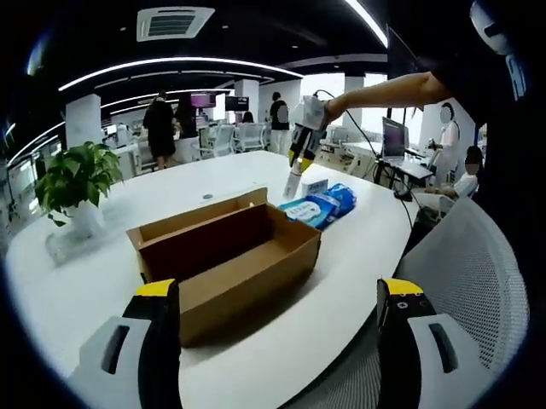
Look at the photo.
Which has the lower depth value, the spot at pixel (221, 84) or the shoe box near (229, 260)?
Answer:
the shoe box near (229, 260)
Would you say the blue wipes pack near (320, 204) or the spot at pixel (193, 267) is farther from the camera?
Answer:
the blue wipes pack near (320, 204)
Which sits further from the lens, the spot at pixel (417, 135) or the spot at pixel (409, 163)?
Answer:
the spot at pixel (417, 135)
Tell me the distance from the viewpoint to the spot at pixel (277, 312).
Answer:
0.255 m
camera to the spot at pixel (409, 210) distance pls
Answer:
0.577 m
How far away does the spot at pixel (166, 238) sit from the point where this was shot?
Answer:
0.264 m
Measure the straight-line distance from the blue wipes pack near (320, 204) to the shoe box near (229, 260).
Answer:
0.300 m
